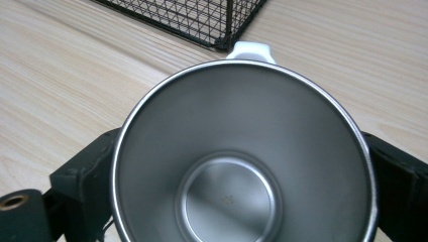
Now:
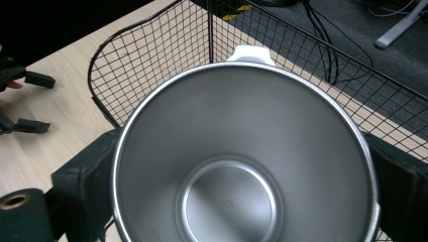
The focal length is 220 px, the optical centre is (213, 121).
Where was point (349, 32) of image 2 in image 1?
out of view
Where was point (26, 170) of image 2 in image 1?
out of view
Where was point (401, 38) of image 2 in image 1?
out of view
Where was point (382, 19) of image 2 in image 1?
out of view
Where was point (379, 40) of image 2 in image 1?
out of view
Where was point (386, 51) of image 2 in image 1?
out of view
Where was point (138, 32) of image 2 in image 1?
out of view
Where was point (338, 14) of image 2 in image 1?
out of view
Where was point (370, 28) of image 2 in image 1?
out of view
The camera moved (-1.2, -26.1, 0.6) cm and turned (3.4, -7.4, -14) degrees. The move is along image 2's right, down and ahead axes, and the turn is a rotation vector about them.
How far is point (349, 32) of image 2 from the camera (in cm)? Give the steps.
Match in image 1: out of view, so can't triangulate
Depth by eye ≈ 130.8 cm
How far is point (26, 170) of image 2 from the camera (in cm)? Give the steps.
Match in image 1: out of view, so can't triangulate
Depth by eye ≈ 32.2 cm
